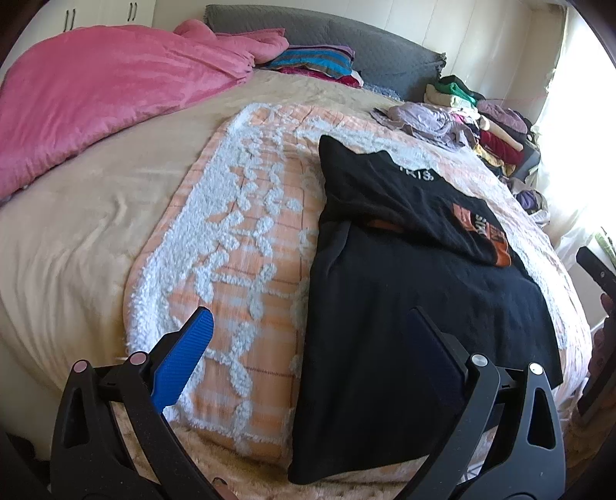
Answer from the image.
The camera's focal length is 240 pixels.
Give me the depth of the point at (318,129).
19.7 in
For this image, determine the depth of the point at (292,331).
6.8 in
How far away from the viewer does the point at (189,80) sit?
18.8 in
